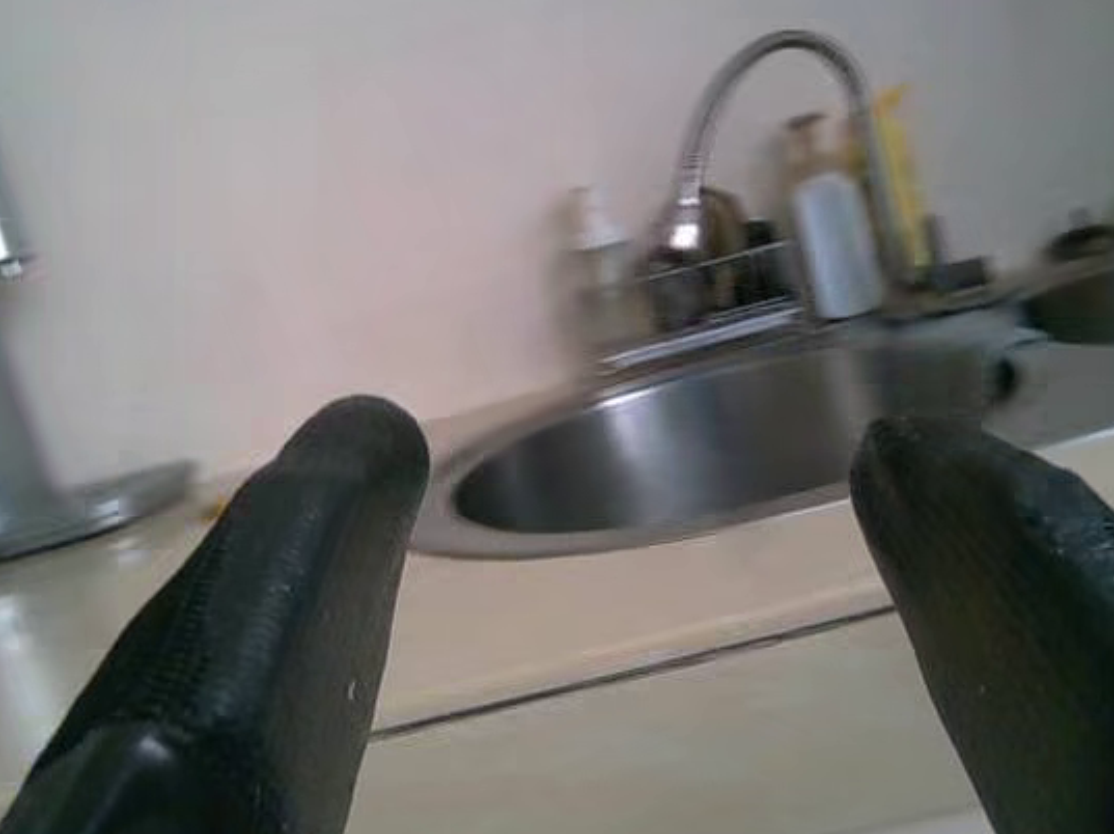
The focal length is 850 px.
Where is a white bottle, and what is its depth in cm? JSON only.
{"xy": [828, 214], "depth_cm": 76.1}
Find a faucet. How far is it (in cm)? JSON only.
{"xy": [681, 241], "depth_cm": 57.2}
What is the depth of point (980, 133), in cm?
82.3
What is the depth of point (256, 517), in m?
0.070
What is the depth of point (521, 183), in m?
0.830
